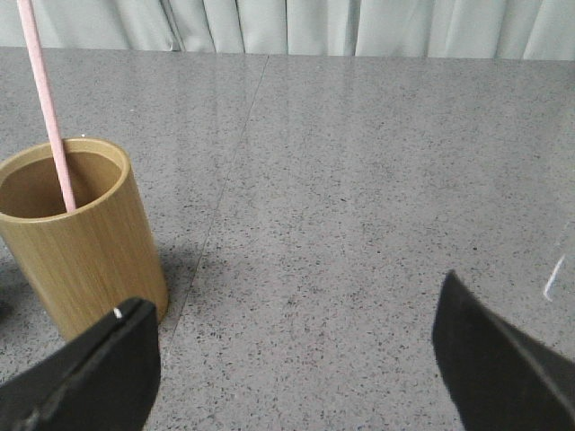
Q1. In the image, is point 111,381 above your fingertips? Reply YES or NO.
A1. NO

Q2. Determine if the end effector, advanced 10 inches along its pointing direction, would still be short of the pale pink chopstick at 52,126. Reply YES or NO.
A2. NO

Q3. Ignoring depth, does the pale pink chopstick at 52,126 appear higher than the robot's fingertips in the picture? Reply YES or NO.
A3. YES

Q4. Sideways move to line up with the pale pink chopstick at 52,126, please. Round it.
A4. left: 6 inches

